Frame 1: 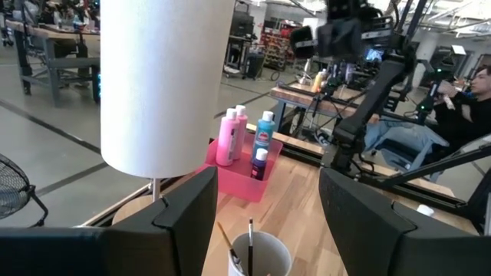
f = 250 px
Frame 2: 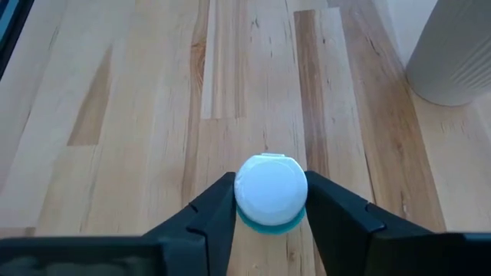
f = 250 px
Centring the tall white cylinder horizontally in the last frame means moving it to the left.
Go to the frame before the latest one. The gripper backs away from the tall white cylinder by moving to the right.
